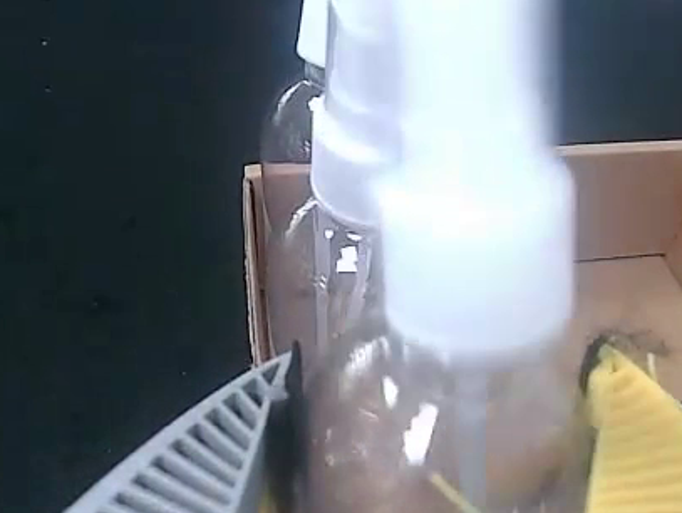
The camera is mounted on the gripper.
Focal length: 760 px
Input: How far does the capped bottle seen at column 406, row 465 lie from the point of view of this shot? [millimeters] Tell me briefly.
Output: 104 mm, roughly.
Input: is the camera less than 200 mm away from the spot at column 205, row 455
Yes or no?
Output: yes
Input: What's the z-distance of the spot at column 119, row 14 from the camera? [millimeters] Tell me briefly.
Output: I'd estimate 385 mm.
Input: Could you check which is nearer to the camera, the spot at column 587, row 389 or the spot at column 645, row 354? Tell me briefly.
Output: Going with the spot at column 587, row 389.
